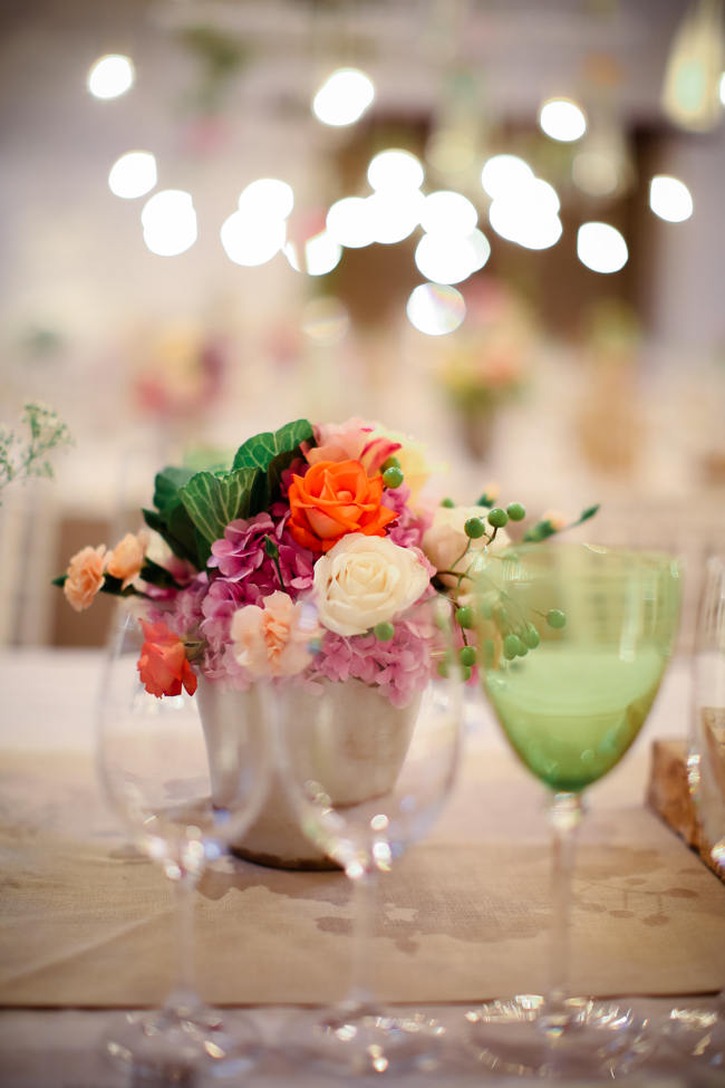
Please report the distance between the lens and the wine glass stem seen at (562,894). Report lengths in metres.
The wine glass stem seen at (562,894) sits about 0.565 m away.
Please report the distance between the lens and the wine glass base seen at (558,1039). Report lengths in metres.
The wine glass base seen at (558,1039) sits about 0.565 m away.
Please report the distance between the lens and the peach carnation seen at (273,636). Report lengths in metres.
The peach carnation seen at (273,636) sits about 0.596 m away.
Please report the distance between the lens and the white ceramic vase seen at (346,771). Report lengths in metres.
The white ceramic vase seen at (346,771) sits about 0.586 m away.
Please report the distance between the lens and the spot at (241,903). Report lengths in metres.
The spot at (241,903) sits about 0.668 m away.
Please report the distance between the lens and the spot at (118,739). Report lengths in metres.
The spot at (118,739) sits about 0.588 m away.
